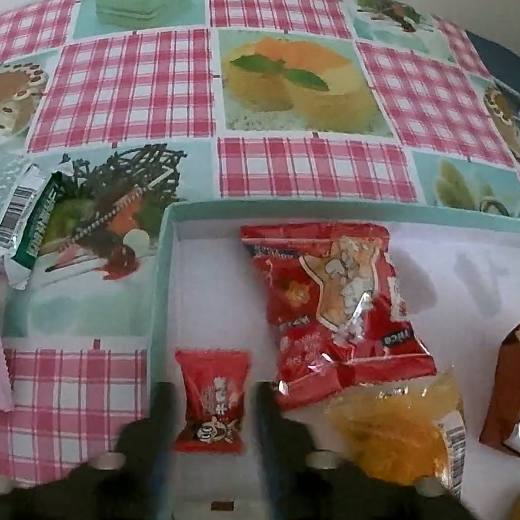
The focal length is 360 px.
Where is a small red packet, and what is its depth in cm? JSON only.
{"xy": [213, 375], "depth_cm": 12.5}
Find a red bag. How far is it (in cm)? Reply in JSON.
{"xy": [337, 314], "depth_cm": 12.4}
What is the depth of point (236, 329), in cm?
16.5
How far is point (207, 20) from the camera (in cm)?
23.2
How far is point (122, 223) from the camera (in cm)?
18.6
